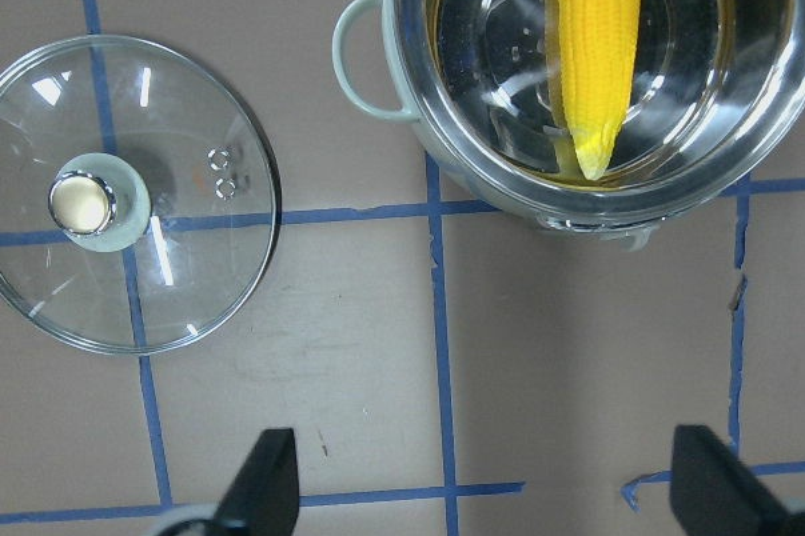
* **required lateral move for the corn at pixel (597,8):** right
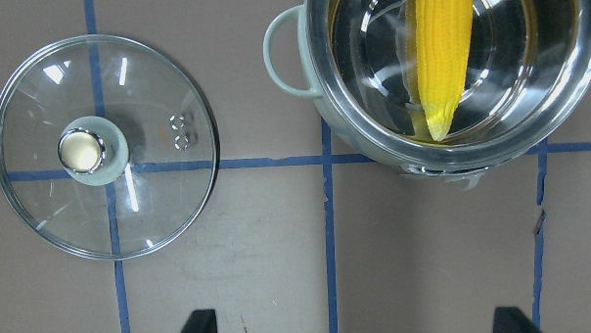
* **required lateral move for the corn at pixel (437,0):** right
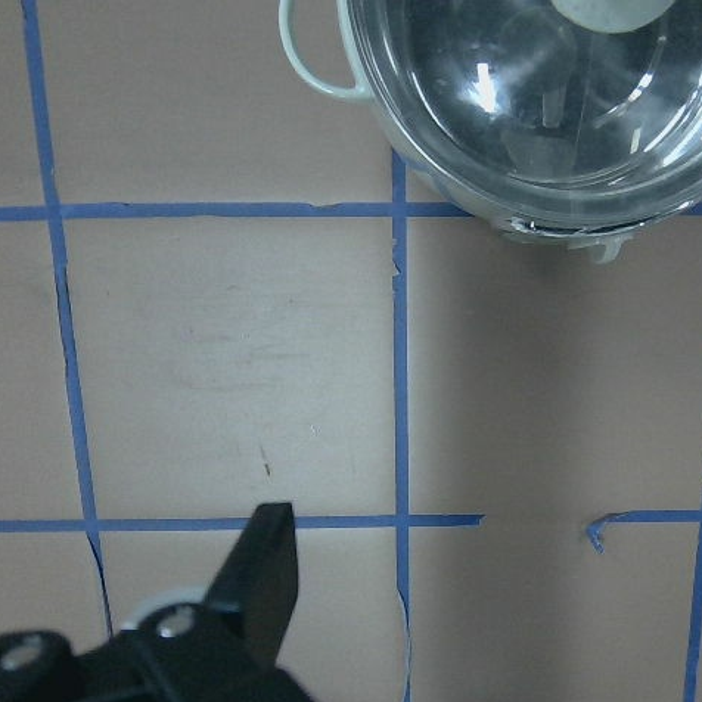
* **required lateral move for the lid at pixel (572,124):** right
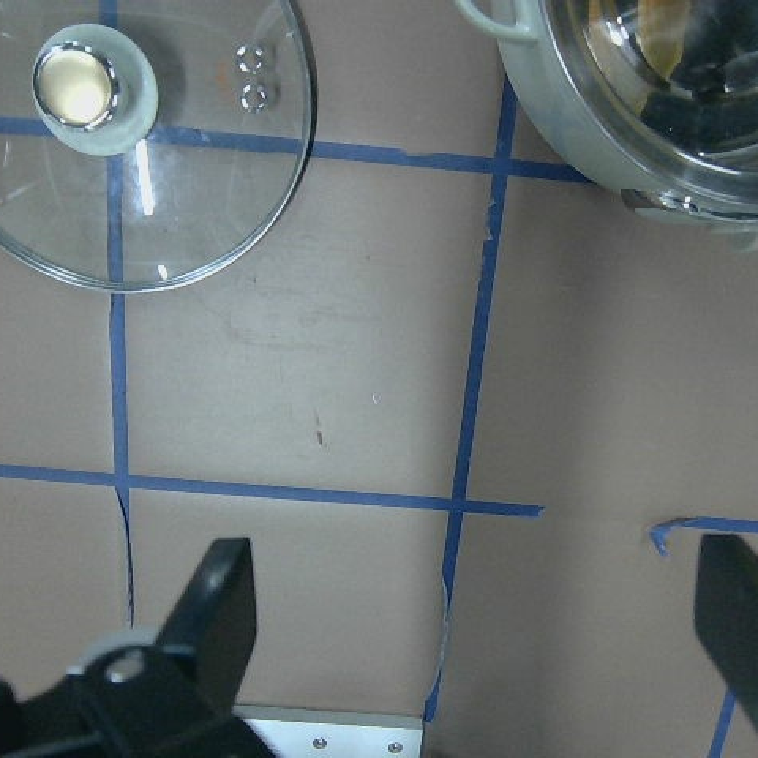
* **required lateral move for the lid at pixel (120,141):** left
